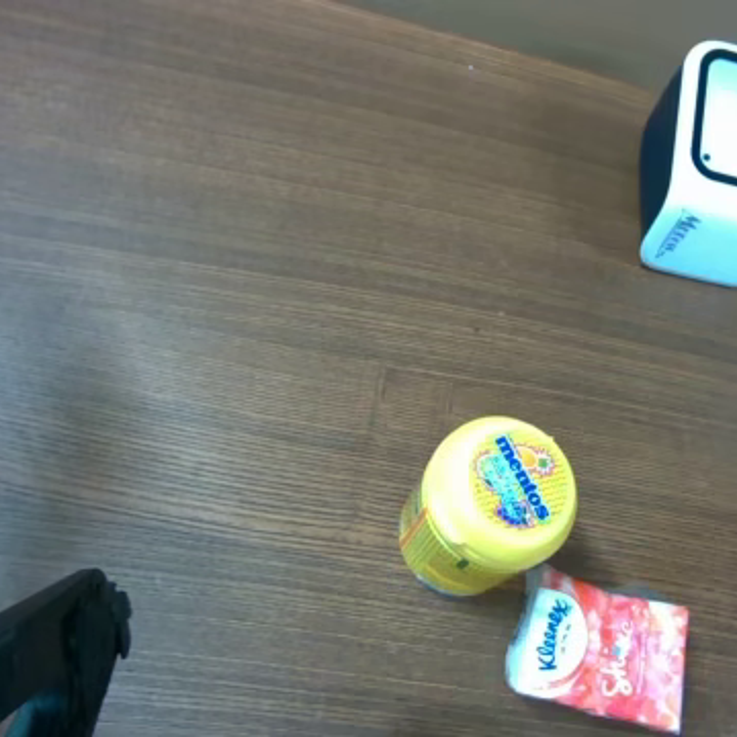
[request] If the camera wanted to lean toward the red-and-white packet at pixel (596, 652), which way would it lean, left or right?
[reply] right
[request] Were the wrist camera rolled upside down about its lens axis, would the white scanner show up to the right or left of the red-and-white packet at pixel (596, 652)?
[reply] left
[request] With image rows numbered from the top starting at zero, is the row number of the white scanner larger than that of the red-and-white packet at pixel (596, 652)?
[reply] no
[request] A stop to keep the white scanner from being dragged toward the gripper should go on which side of the white scanner, left or right, in the camera's view?
[reply] left
